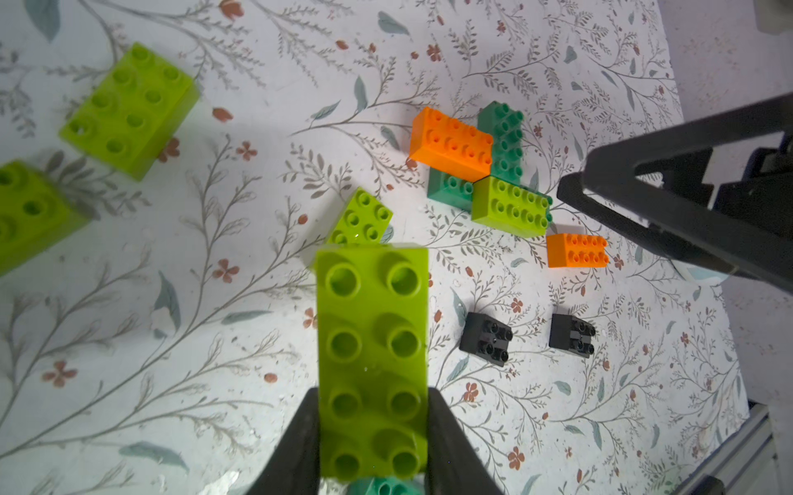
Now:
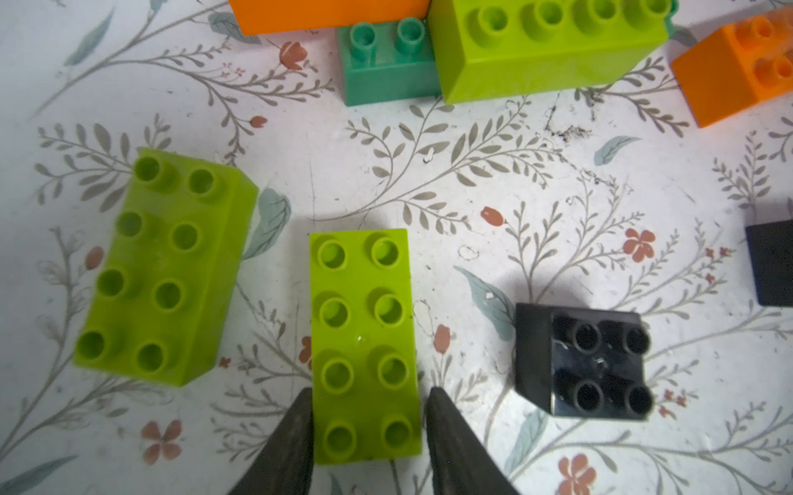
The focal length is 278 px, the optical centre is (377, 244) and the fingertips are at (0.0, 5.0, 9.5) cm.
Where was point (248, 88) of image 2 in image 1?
[389, 169]
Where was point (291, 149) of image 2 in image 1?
[400, 206]
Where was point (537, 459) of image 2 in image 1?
[459, 380]
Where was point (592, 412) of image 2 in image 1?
[489, 355]
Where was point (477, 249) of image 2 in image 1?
[460, 283]
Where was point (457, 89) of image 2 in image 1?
[478, 219]
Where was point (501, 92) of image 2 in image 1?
[489, 225]
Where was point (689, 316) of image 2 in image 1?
[525, 341]
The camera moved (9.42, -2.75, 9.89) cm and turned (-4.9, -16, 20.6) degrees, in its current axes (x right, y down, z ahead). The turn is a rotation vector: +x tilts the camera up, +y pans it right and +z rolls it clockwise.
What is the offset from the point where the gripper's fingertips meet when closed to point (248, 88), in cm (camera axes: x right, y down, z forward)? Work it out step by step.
Same point in image 1: (389, 169)
Lens distortion: small
Corrected for the turn = (389, 169) rotated by (4.9, 16, -20.6) degrees = (435, 126)
Disparity in x = 435 - 248 = 187 px
Pixels from centre = 435 - 377 = 58 px
Depth = (focal length * move right - pixels from centre * move ahead) / disparity = (278 * 9.42 - 58 * 9.89) / 187 = (2618.76 - 573.62) / 187 = 2045.14 / 187 = 10.9 cm
Right of the camera: about -5.1 cm
Down from the camera: about -5.7 cm
Offset = (right, down, depth) - fingertips = (-5.1, -5.7, 10.9) - (0.0, 5.0, 9.5) = (-5.1, -10.7, 1.4) cm
If I closed now, would that point be between the fingertips? no
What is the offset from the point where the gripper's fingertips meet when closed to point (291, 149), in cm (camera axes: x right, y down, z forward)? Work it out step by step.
Same point in image 1: (400, 206)
Lens distortion: small
Corrected for the turn = (400, 206) rotated by (4.9, 16, -20.6) degrees = (461, 158)
Disparity in x = 461 - 291 = 170 px
Pixels from centre = 461 - 377 = 84 px
Depth = (focal length * move right - pixels from centre * move ahead) / disparity = (278 * 9.42 - 84 * 9.89) / 170 = (2618.76 - 830.76) / 170 = 1788 / 170 = 10.5 cm
Right of the camera: about -3.2 cm
Down from the camera: about -3.4 cm
Offset = (right, down, depth) - fingertips = (-3.2, -3.4, 10.5) - (0.0, 5.0, 9.5) = (-3.2, -8.4, 1.0) cm
If I closed now, would that point be between the fingertips? no
